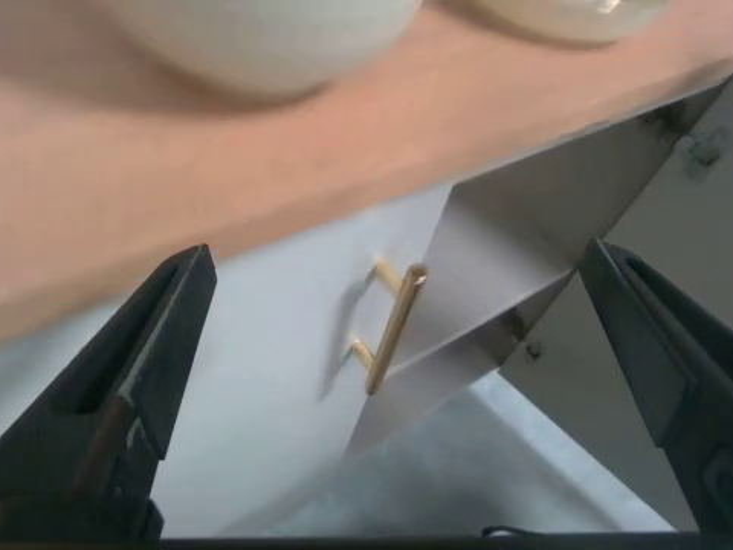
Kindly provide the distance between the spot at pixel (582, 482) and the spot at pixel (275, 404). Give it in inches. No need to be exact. 33 in
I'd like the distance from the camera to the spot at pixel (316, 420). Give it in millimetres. 492 mm
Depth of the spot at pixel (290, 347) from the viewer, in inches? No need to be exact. 13 in
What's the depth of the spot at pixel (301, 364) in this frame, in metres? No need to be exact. 0.36 m
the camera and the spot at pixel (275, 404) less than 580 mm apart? yes
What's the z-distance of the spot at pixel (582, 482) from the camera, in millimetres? 995 mm
